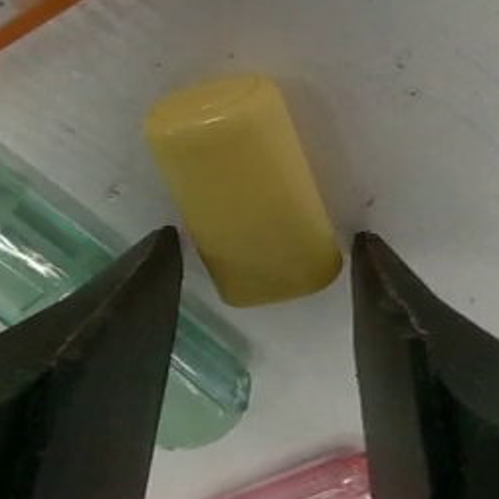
> In this picture, how far from the camera is the green highlighter at 16,244? Answer in a sentence.
The green highlighter at 16,244 lies at roughly 14.2cm from the camera.
> What size is the yellow highlighter at 224,141 along its longest edge? Answer in a sentence.
At its longest, the yellow highlighter at 224,141 measures roughly 4.0cm.
> Can I get the width of the yellow highlighter at 224,141? Answer in a sentence.
The span of the yellow highlighter at 224,141 from edge to edge is 2.3cm.
> distance camera the yellow highlighter at 224,141
Answer in a sentence.
The range from the camera to the yellow highlighter at 224,141 is 12.3cm.
> What's the distance between the yellow highlighter at 224,141 and the green highlighter at 16,244? Answer in a sentence.
From the yellow highlighter at 224,141 to the green highlighter at 16,244 it is 4.8cm.
